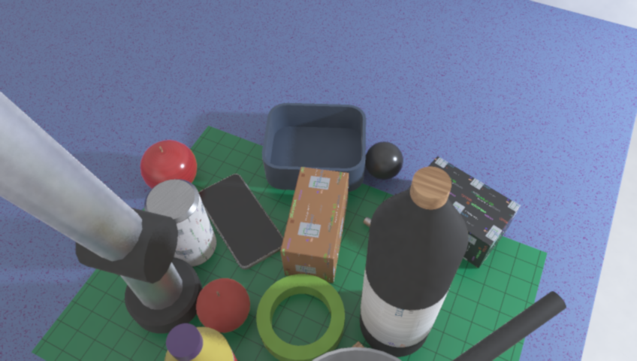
> How far does the camera sit from the box near (315,223)? I need it in inches.
26.0
> Is the phone near (241,221) more distant from the camera than 20 inches?
Yes.
> Say whether the bottle near (411,263) is located less than 25 inches from the camera that shot this.
Yes.
